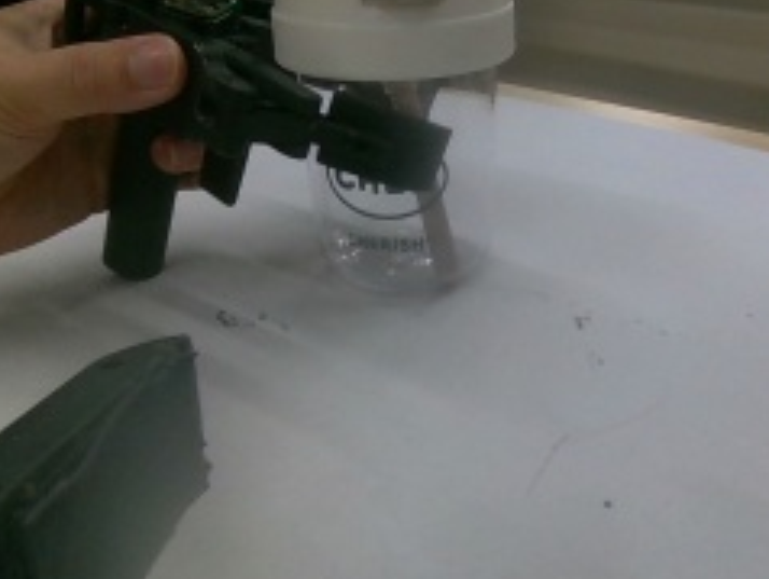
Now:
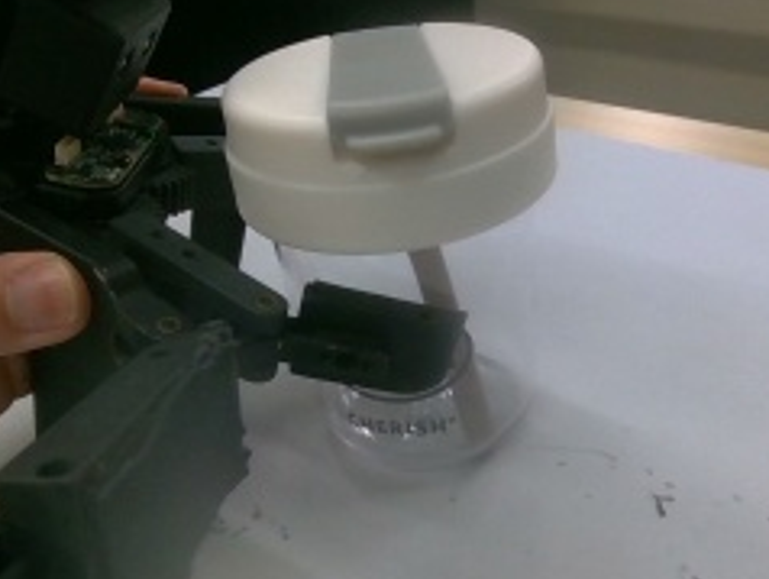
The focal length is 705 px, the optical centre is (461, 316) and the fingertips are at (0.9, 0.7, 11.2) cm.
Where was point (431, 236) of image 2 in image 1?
[425, 68]
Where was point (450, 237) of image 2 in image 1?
[437, 76]
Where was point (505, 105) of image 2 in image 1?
out of view
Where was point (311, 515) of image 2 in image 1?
[307, 316]
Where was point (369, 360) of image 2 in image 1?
[378, 146]
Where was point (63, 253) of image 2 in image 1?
[172, 35]
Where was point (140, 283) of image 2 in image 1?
[224, 63]
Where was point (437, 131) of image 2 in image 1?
out of view
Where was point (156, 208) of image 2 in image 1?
[233, 45]
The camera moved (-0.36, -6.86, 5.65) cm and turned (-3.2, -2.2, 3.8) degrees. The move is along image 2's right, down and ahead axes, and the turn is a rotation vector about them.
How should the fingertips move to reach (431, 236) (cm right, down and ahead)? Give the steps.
Same point in image 1: (425, 68)
Lens distortion: small
Corrected for the turn = (425, 68) rotated by (3.2, 2.2, -3.8) degrees = (434, 25)
Parallax in y = 25 - 236 = -211 px
Pixels from centre = 25 - 316 = -291 px
Depth = (focal length * move down - pixels from centre * move ahead) / parallax = (705 * (-6.86) - (-291) * 5.65) / (-211) = (-4836.3 - (-1644.15)) / (-211) = -3192.15 / (-211) = 15.1 cm
Right of the camera = (x - centre x) * depth / focal length = (431 - 461) * 15.1 / 705 = -0.6 cm
Down from the camera = (y - centre y) * depth / focal length = (236 - 316) * 15.1 / 705 = -1.7 cm
From the fingertips = (right, down, depth) - fingertips = (-0.6, -1.7, 15.1) - (0.9, 0.7, 11.2) = (-1.5, -2.4, 3.9) cm
Between the fingers? no
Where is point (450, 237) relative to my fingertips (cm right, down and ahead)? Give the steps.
Same point in image 1: (437, 76)
Lens distortion: small
Corrected for the turn = (437, 76) rotated by (3.2, 2.2, -3.8) degrees = (446, 33)
Parallax in y = 33 - 237 = -204 px
Pixels from centre = 33 - 316 = -283 px
Depth = (focal length * move down - pixels from centre * move ahead) / parallax = (705 * (-6.86) - (-283) * 5.65) / (-204) = (-4836.3 - (-1598.95)) / (-204) = -3237.35 / (-204) = 15.9 cm
Right of the camera = (x - centre x) * depth / focal length = (450 - 461) * 15.9 / 705 = -0.2 cm
Down from the camera = (y - centre y) * depth / focal length = (237 - 316) * 15.9 / 705 = -1.8 cm
From the fingertips = (right, down, depth) - fingertips = (-0.2, -1.8, 15.9) - (0.9, 0.7, 11.2) = (-1.1, -2.5, 4.7) cm
Between the fingers? no
